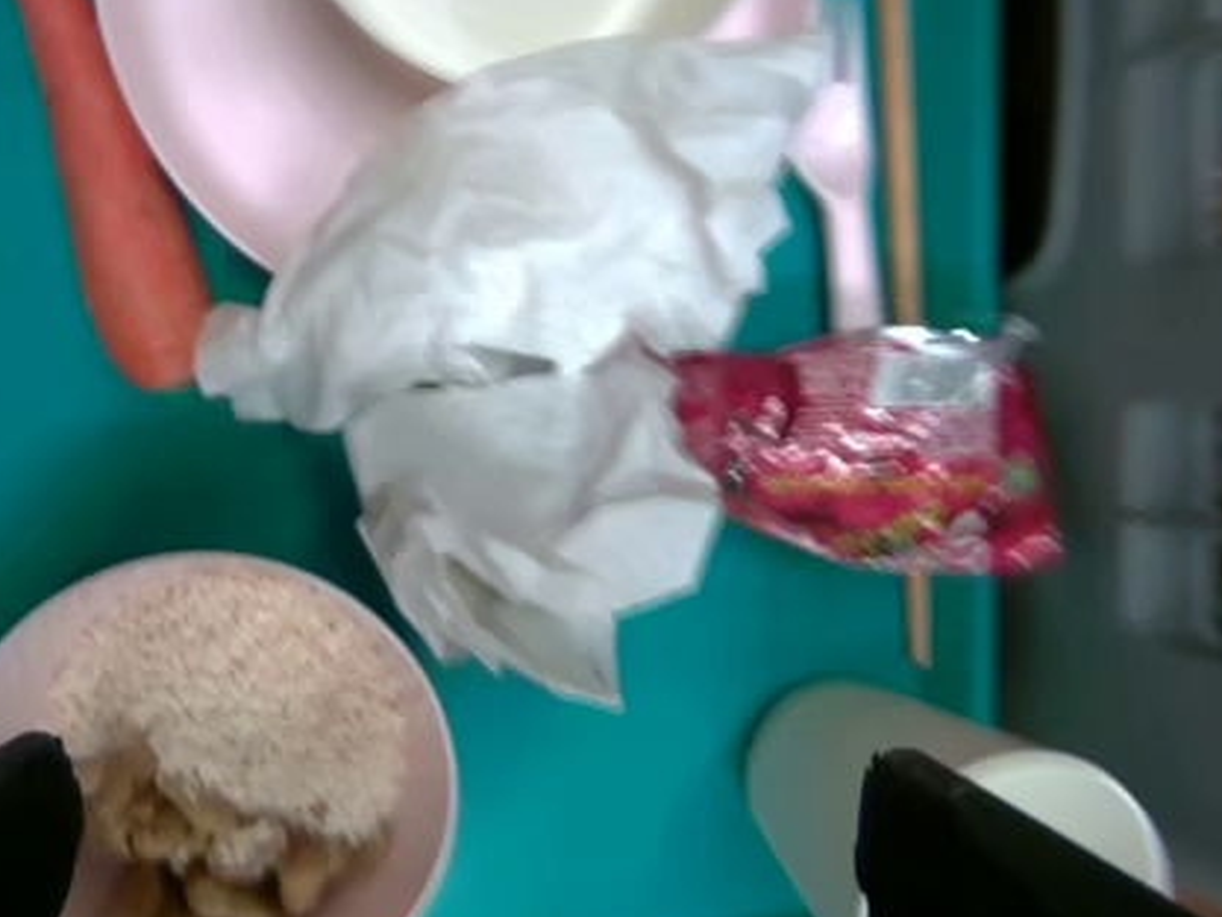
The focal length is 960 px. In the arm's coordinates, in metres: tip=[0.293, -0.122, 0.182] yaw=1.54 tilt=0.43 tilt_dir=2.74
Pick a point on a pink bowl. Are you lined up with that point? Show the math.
Pink bowl: pixel (389, 900)
Where the gripper would land: (378, 571)
Gap right in the picture ≈ 0.005 m
Gap up in the picture ≈ -0.089 m
Picture right, in the arm's axes = (cos(yaw), sin(yaw)) = (cos(1.54), sin(1.54)) = (0.031, 1.000)
Picture up, in the arm's axes = (-sin(yaw), cos(yaw)) = (-1.000, 0.031)
Move = gap right × picture right + gap up × picture up = 0.005 × (0.031, 1.000) + (-0.089) × (-1.000, 0.031) = (0.089, 0.002) m
Goal = tip + move = (0.293, -0.122) + (0.089, 0.002) = (0.382, -0.120) m
Length of the move = √(0.089² + 0.002²) = 0.089 m
Lined up (within 0.02 m)? 0.089 ≥ 0.02, so no
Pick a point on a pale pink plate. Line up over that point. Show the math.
Pale pink plate: pixel (271, 95)
Where the gripper would land: (378, 571)
Gap right in the picture ≈ -0.026 m
Gap up in the picture ≈ 0.118 m
Picture right, in the arm's axes = (cos(yaw), sin(yaw)) = (cos(1.54), sin(1.54)) = (0.031, 1.000)
Picture up, in the arm's axes = (-sin(yaw), cos(yaw)) = (-1.000, 0.031)
Move = gap right × picture right + gap up × picture up = -0.026 × (0.031, 1.000) + 0.118 × (-1.000, 0.031) = (-0.119, -0.022) m
Goal = tip + move = (0.293, -0.122) + (-0.119, -0.022) = (0.174, -0.144) m
Length of the move = √((-0.119)² + (-0.022)²) = 0.121 m
Lined up before moving (within 0.02 m)? 0.121 ≥ 0.02, so no
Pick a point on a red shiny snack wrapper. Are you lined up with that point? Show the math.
Red shiny snack wrapper: pixel (865, 436)
Where the gripper would land: (378, 571)
Gap right in the picture ≈ 0.132 m
Gap up in the picture ≈ 0.030 m
Picture right, in the arm's axes = (cos(yaw), sin(yaw)) = (cos(1.54), sin(1.54)) = (0.031, 1.000)
Picture up, in the arm's axes = (-sin(yaw), cos(yaw)) = (-1.000, 0.031)
Move = gap right × picture right + gap up × picture up = 0.132 × (0.031, 1.000) + 0.030 × (-1.000, 0.031) = (-0.026, 0.133) m
Goal = tip + move = (0.293, -0.122) + (-0.026, 0.133) = (0.267, 0.011) m
Length of the move = √((-0.026)² + 0.133²) = 0.136 m
Lined up (within 0.02 m)? 0.136 ≥ 0.02, so no
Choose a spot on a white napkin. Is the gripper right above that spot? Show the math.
White napkin: pixel (539, 245)
Where the gripper would land: (378, 571)
Gap right in the picture ≈ 0.036 m
Gap up in the picture ≈ 0.074 m
Picture right, in the arm's axes = (cos(yaw), sin(yaw)) = (cos(1.54), sin(1.54)) = (0.031, 1.000)
Picture up, in the arm's axes = (-sin(yaw), cos(yaw)) = (-1.000, 0.031)
Move = gap right × picture right + gap up × picture up = 0.036 × (0.031, 1.000) + 0.074 × (-1.000, 0.031) = (-0.073, 0.038) m
Goal = tip + move = (0.293, -0.122) + (-0.073, 0.038) = (0.220, -0.084) m
Length of the move = √((-0.073)² + 0.038²) = 0.082 m
Lined up (within 0.02 m)? 0.082 ≥ 0.02, so no
